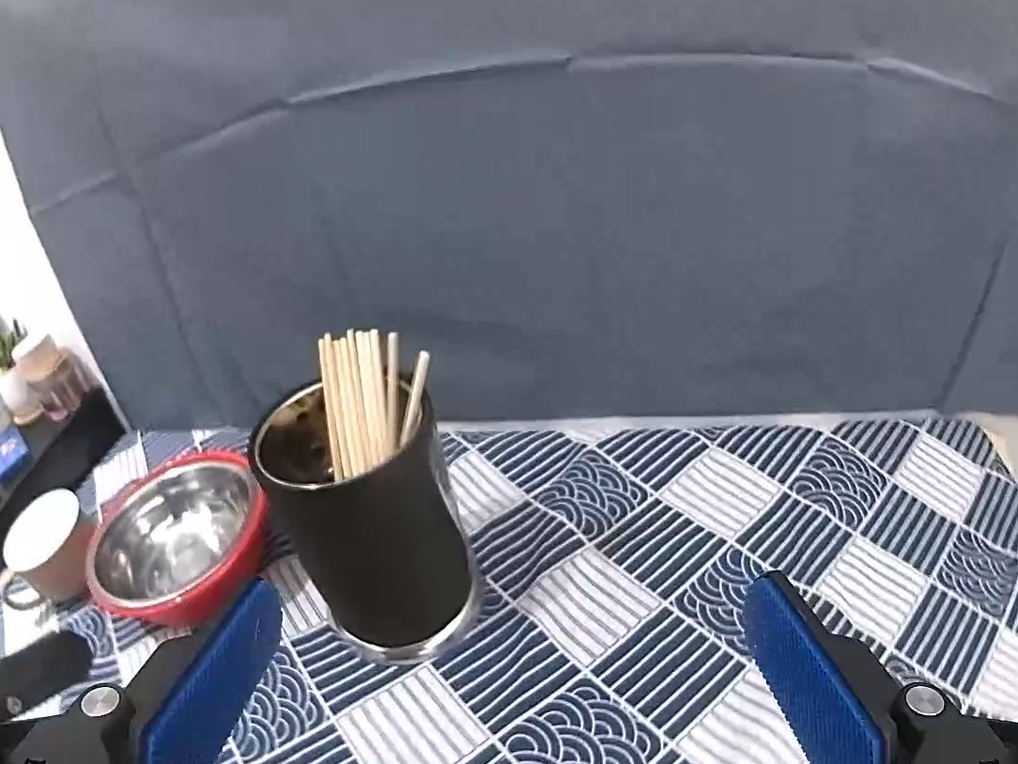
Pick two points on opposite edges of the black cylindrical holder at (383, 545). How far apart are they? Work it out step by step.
Physical size ≈ 9.5 cm
Opposite edges: (292, 542), (452, 499)
Size in pixels = √((452 - 292)² + (542 - 499)²) = 166 px
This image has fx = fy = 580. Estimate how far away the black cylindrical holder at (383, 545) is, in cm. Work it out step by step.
Depth = focal length · physical size / size in pixels = 580 · 9.5 / 166 = 33.2 cm
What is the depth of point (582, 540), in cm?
42.4
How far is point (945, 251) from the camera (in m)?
0.354
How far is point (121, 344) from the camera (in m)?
0.550
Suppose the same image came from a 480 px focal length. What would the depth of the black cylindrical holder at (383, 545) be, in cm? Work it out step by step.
Depth = focal length · physical size / size in pixels = 480 · 9.5 / 166 = 27.5 cm
